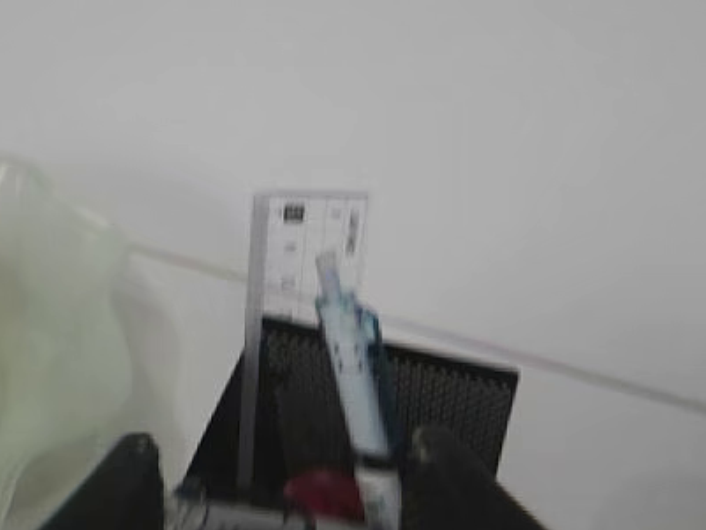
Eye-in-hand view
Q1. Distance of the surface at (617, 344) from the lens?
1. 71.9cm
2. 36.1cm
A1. 2

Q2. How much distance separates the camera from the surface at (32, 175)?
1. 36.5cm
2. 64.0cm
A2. 1

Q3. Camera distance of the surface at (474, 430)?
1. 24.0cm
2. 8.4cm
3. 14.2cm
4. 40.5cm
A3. 1

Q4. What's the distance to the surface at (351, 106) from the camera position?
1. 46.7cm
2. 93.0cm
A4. 1

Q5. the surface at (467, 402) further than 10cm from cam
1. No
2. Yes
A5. 2

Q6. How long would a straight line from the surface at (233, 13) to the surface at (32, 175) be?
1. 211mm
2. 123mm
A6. 1

